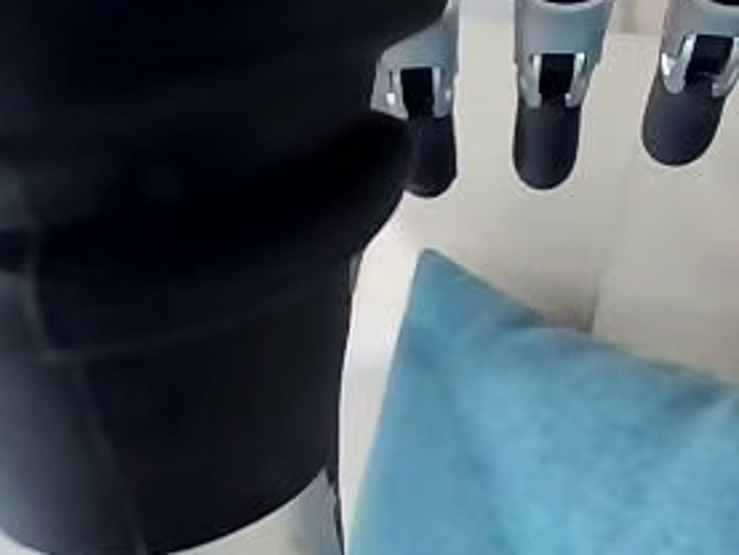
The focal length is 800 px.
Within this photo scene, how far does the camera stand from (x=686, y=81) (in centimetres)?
15.5

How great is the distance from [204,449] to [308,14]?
0.032 metres

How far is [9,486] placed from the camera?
0.209ft

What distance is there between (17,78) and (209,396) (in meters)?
0.024

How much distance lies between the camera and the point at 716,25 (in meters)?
0.138

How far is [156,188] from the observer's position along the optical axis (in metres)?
0.054

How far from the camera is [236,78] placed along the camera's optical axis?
0.053m

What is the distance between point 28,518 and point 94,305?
0.022m

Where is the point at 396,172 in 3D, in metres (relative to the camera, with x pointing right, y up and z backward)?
(0.002, 0.008, -0.065)

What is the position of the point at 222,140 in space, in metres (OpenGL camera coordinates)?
(-0.010, 0.009, -0.055)

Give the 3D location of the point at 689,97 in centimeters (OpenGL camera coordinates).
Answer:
(6.4, 3.6, -15.9)

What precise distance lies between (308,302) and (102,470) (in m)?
0.020

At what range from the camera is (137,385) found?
58 mm

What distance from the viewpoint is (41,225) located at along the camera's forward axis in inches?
2.13

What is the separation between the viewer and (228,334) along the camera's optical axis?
59mm

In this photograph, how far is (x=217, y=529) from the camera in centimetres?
6.5
